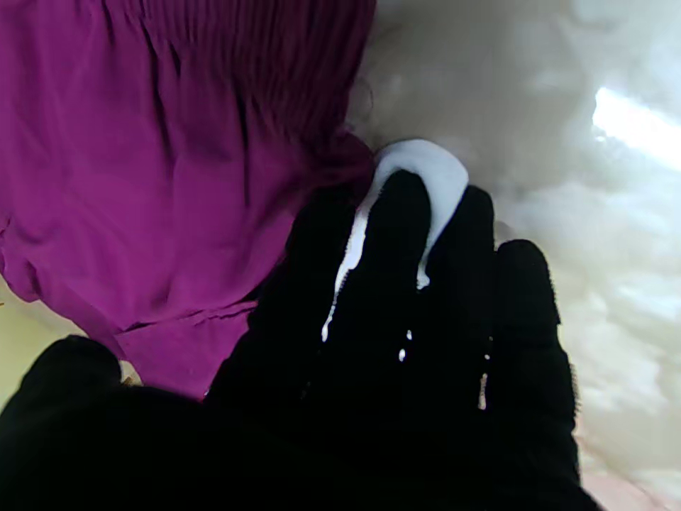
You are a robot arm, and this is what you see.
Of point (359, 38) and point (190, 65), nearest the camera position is point (359, 38).
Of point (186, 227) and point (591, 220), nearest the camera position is point (591, 220).
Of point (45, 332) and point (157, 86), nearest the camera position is point (157, 86).
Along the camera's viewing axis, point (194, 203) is 7.6 in out.
